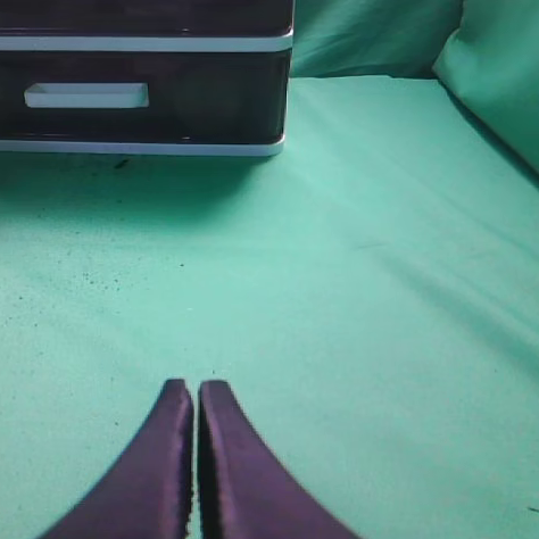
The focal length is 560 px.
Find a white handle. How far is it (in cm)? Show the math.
Location: (41, 96)
Edges: (25, 96), (147, 96)
Span in the image = 147 - 25 = 122 px
Real span ≈ 9.8 cm
Distance from the camera = focal length × real span / span in the image = 560 × 9.8 / 122 = 45.0 cm
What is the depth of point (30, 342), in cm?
30.9
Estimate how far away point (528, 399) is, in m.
0.27
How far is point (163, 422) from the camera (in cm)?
9.4
